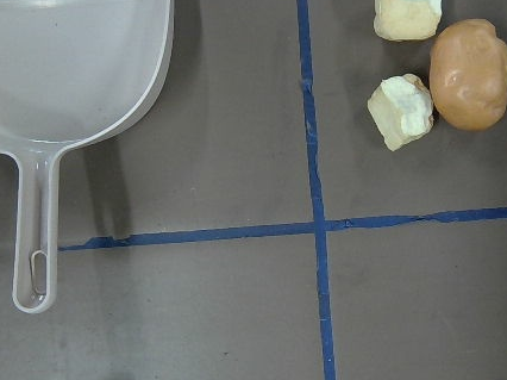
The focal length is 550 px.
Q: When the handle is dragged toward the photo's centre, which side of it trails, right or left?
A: left
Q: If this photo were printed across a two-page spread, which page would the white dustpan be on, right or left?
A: left
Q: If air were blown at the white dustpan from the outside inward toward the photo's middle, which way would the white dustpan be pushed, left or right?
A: right
